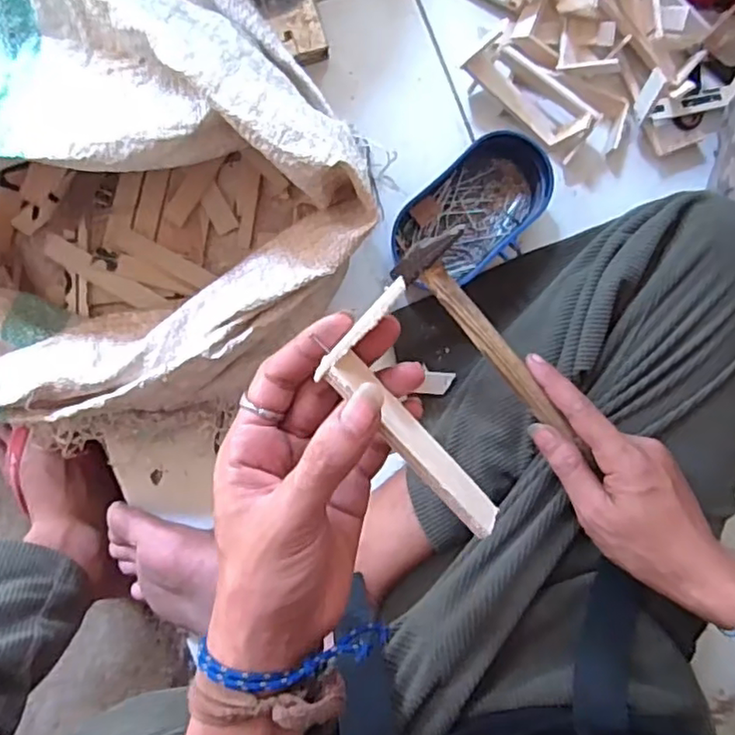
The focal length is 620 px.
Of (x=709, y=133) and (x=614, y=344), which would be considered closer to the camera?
(x=614, y=344)

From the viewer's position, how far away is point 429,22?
1.765ft

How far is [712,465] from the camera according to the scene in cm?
44.7

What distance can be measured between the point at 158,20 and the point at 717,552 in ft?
1.50

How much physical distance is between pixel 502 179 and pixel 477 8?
0.508 feet

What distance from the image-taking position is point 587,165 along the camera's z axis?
0.55m

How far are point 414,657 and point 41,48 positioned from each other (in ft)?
1.46

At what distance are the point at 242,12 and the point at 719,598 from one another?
0.51m

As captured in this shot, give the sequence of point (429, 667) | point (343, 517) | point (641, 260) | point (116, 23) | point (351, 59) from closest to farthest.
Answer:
point (343, 517) → point (116, 23) → point (429, 667) → point (641, 260) → point (351, 59)

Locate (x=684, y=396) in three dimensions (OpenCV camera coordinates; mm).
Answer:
(228, 20, 435)

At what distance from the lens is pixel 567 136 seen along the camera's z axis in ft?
1.74

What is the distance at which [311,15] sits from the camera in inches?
20.04

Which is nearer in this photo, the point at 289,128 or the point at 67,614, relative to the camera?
the point at 289,128

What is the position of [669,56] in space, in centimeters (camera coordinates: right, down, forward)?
(27.5, -28.3, 53.0)

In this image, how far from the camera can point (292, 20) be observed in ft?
1.67

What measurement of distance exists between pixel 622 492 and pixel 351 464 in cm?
21.6

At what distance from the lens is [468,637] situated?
1.331ft

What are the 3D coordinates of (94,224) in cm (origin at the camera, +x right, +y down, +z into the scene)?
(-22.8, -12.1, 52.8)

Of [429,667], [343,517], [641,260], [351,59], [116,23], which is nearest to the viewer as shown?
[343,517]

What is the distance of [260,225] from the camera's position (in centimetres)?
54.3

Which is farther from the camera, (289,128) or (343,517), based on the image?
(289,128)

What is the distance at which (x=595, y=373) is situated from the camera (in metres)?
0.45

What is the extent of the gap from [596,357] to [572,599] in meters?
0.17
